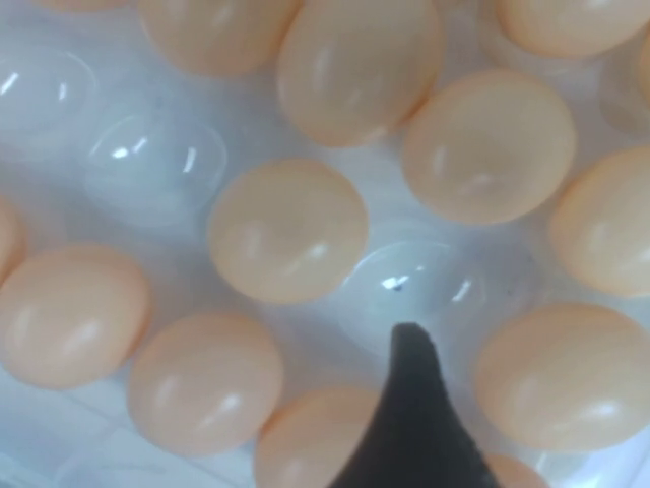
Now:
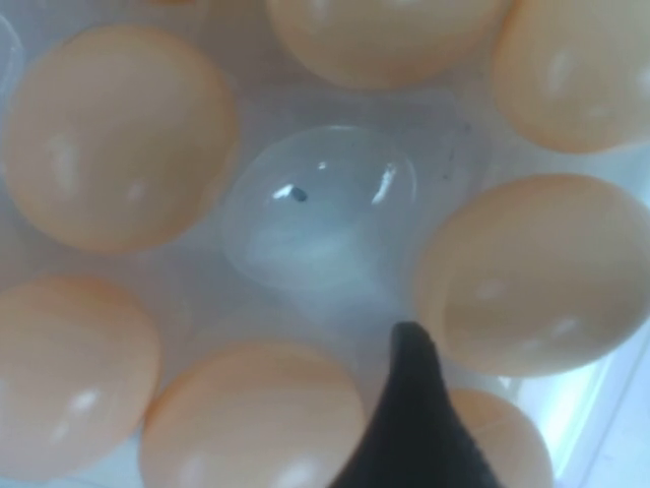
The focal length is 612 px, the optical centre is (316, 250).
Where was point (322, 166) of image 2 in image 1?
[419, 268]
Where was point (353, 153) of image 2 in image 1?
[443, 263]
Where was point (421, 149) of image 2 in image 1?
[494, 270]
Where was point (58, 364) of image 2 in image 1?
[219, 372]
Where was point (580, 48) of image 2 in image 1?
[616, 222]
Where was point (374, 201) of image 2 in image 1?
[452, 301]
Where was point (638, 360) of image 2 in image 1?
[644, 467]
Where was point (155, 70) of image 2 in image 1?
[329, 190]
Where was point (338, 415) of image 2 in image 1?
hidden
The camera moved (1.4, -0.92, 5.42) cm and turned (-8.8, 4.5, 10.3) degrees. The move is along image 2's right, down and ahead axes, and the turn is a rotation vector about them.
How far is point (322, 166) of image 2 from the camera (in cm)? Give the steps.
In image 1: (419, 268)
Lens distortion: small
Corrected for the turn = (419, 268) rotated by (8.8, -4.5, -10.3) degrees = (364, 160)
Disparity in x = 364 - 322 = 42 px
Pixels from centre = 364 - 316 = 48 px
Depth = (focal length × move right - pixels from centre × move ahead) / disparity = (612 × 1.4 - 48 × 5.42) / 42 = (856.8 - 260.16) / 42 = 596.64 / 42 = 14.2 cm
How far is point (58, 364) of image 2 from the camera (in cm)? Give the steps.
In image 1: (219, 372)
Lens distortion: small
Corrected for the turn = (219, 372) rotated by (8.8, -4.5, -10.3) degrees = (187, 297)
Disparity in x = 187 - 58 = 129 px
Pixels from centre = 187 - 316 = -129 px
Depth = (focal length × move right - pixels from centre × move ahead) / disparity = (612 × 1.4 - (-129) × 5.42) / 129 = (856.8 - (-699.18)) / 129 = 1555.98 / 129 = 12.1 cm
